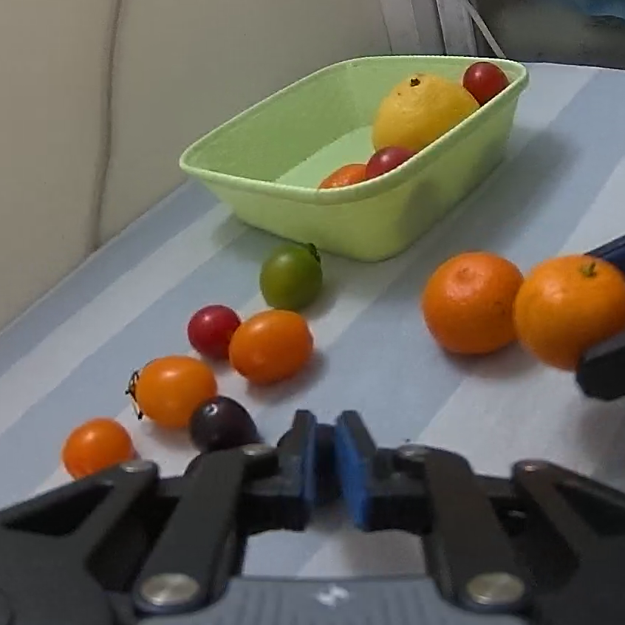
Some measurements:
From the camera's view, does putting your hand on the right side of the large yellow fruit near column 422, row 107 and pushing move the large yellow fruit near column 422, row 107 toward the small red tomato near column 209, row 330?
Yes.

To move the small red tomato near column 209, row 330 away from the middle of the image, do I slide it right or left?
Left.

A tray lid slides in from the camera's right side. Which is hidden last: the orange tomato near column 271, row 347 or the large yellow fruit near column 422, row 107?
The orange tomato.

